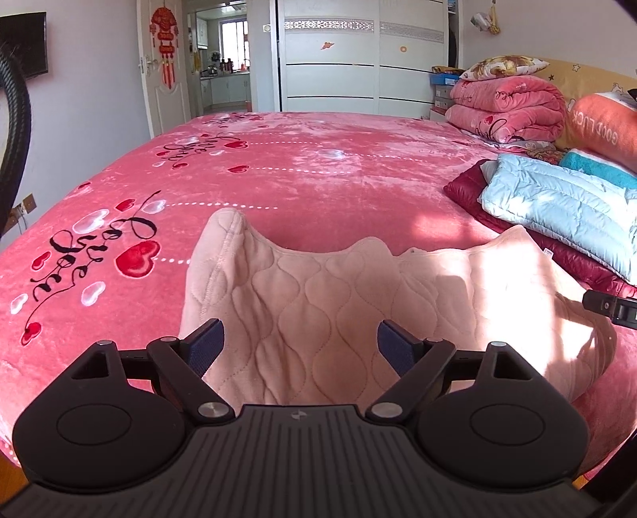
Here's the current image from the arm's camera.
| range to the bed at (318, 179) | 50 cm |
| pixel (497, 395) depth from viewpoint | 6 cm |
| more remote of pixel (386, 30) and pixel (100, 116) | pixel (386, 30) |
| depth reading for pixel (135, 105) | 183 cm |
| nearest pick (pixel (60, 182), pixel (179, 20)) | pixel (60, 182) |
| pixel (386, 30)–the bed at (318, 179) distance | 229 cm |
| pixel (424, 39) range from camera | 188 cm |
